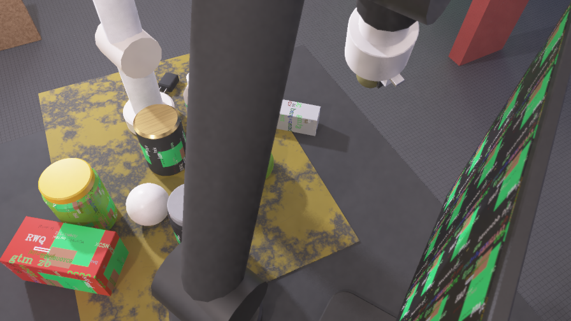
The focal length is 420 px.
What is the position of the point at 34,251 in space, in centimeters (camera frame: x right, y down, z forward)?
(-34.0, 12.4, 57.5)

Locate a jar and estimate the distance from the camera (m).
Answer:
(77,194), 0.575 m

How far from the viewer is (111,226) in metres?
0.67

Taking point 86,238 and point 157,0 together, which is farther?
point 157,0

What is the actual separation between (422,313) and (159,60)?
21.68 inches

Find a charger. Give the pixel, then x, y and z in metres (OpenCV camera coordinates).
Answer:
[168,82], at (-0.235, -0.157, 0.852)

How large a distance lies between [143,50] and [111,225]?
27.9 centimetres

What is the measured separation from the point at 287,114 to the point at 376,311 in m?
0.37

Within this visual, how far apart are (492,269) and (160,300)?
409 millimetres

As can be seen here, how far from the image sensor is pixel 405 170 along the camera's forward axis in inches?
30.21

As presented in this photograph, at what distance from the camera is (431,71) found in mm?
2141

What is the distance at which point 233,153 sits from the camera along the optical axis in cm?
32.9

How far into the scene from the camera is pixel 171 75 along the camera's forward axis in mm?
864

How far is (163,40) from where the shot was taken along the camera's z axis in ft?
7.26

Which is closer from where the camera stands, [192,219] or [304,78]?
[192,219]

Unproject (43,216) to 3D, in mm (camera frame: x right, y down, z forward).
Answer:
(-393, 90, 688)

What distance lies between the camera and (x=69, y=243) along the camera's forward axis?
58.3cm

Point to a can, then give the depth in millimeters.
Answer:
[161, 139], 657 millimeters

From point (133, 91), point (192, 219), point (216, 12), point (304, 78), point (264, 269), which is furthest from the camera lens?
point (304, 78)

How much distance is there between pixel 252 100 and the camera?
0.30 metres

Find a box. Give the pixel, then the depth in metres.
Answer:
(66, 255), 0.573 metres
